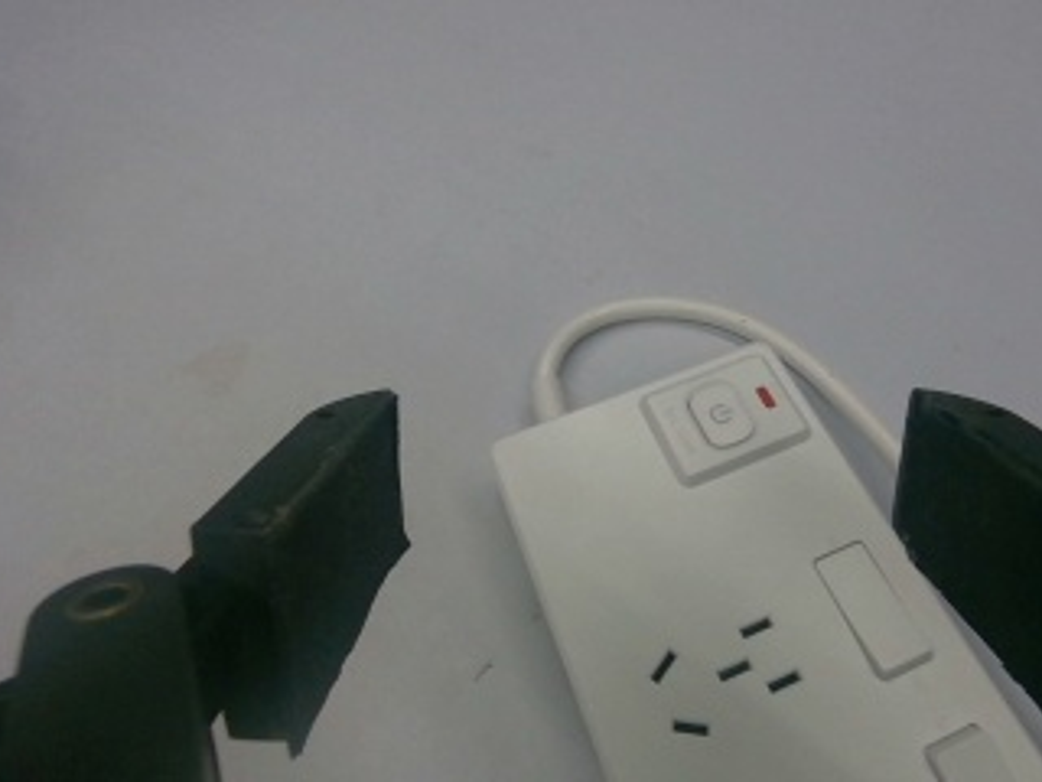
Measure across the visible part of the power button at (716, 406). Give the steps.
Actual span ≈ 1.8 cm
Edges: (706, 385), (735, 443)
Apparent span = sqrt((735 - 706)^2 + (443 - 385)^2) = 65 px
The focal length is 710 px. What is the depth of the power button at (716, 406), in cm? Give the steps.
Depth = focal length * actual span / apparent span = 710 * 1.8 / 65 = 19.7 cm
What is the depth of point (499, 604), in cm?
19.1
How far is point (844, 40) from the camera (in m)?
0.315
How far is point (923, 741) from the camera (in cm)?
14.8
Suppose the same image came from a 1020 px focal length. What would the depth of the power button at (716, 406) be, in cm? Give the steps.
Depth = focal length * actual span / apparent span = 1020 * 1.8 / 65 = 28.2 cm
